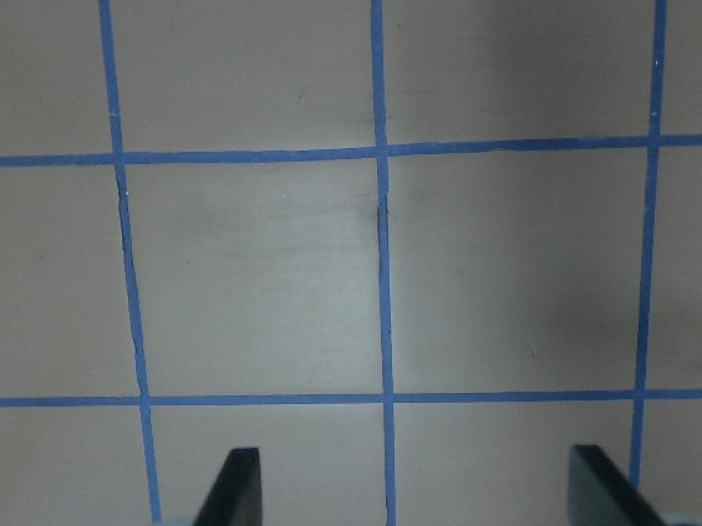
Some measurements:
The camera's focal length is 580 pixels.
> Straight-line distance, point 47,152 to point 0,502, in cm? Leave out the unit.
37.2
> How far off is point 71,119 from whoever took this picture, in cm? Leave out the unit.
53.3
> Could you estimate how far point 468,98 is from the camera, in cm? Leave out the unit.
50.5
